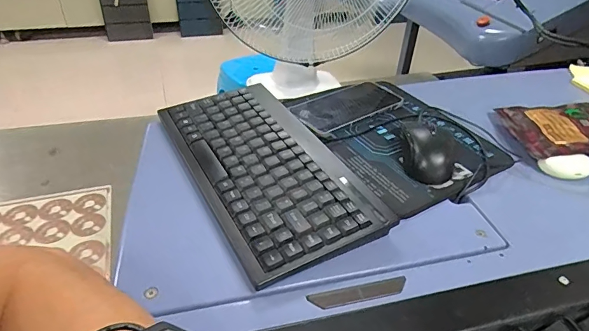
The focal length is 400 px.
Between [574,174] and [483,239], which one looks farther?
[574,174]

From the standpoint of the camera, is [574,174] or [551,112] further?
[551,112]

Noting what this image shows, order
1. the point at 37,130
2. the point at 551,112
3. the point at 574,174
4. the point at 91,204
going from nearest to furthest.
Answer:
the point at 574,174
the point at 551,112
the point at 91,204
the point at 37,130

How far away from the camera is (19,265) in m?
0.254

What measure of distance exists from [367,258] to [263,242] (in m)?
0.097

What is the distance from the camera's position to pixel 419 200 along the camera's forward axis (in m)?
0.431

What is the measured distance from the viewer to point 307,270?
0.347m

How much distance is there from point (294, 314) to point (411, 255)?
0.126 metres

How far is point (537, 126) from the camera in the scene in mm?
567

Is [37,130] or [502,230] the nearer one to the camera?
[502,230]

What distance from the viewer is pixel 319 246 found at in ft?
1.135

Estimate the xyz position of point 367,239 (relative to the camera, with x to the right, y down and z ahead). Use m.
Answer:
(0.068, 0.069, 0.376)

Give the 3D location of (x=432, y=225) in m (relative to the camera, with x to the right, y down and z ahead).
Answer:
(0.138, 0.059, 0.403)

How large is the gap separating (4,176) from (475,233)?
89.1 cm

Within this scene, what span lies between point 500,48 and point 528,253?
121.1cm

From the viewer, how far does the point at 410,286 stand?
344 millimetres

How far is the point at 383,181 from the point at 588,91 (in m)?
0.433

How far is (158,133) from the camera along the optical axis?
0.498 m

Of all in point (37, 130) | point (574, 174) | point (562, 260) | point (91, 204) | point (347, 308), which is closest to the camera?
point (347, 308)

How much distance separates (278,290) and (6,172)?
2.547 feet

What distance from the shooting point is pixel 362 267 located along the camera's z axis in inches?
14.15

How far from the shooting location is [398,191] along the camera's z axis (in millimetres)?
443

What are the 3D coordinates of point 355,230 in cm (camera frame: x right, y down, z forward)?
(5.4, 5.7, 36.0)
